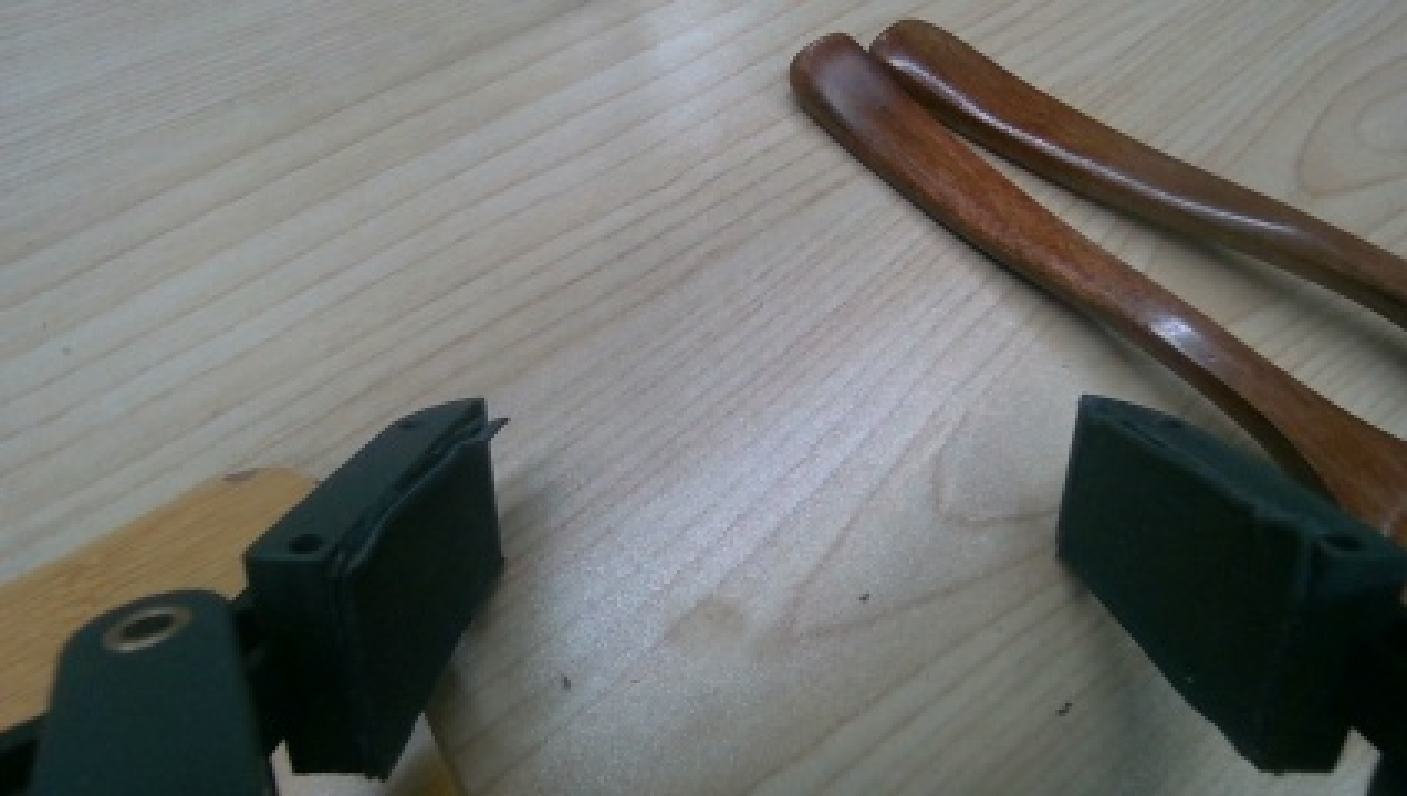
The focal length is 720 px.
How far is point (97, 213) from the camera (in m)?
0.131
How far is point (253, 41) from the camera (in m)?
0.154
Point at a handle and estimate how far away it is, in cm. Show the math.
Position in the image: (970, 91)
Edge pixels: (1127, 211), (1156, 151)
Size in the image = √((1156 - 1127)² + (211 - 151)²) = 67 px
True size ≈ 1.2 cm
Depth = focal length · true size / size in the image = 720 · 1.2 / 67 = 12.9 cm
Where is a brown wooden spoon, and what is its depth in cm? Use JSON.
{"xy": [1345, 456], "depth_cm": 9.4}
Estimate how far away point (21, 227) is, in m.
0.129
